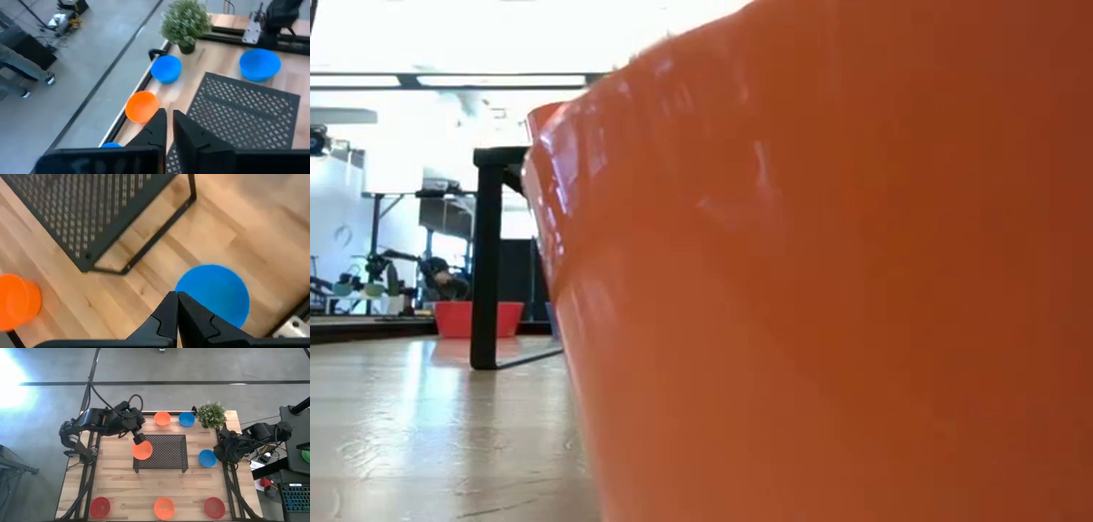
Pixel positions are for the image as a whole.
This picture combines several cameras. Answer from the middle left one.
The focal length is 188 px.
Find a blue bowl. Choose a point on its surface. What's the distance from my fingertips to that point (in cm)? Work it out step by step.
Where the fingertips would meet: at (181, 302), depth ≈ 10.9 cm
Blue bowl: at (218, 294), depth ≈ 33.7 cm
Forward = object depth - fingertip depth = 33.7 - 10.9 = 22.8 cm
Right of the fingertips ≈ 8.9 cm
Down from the fingertips ≈ 2.6 cm
Distance = √(forward² + right² + down²) = √(22.8² + 8.9² + 2.6²) = 24.6 cm
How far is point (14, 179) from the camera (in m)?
0.30
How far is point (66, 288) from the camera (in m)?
0.41
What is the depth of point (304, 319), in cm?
28.5
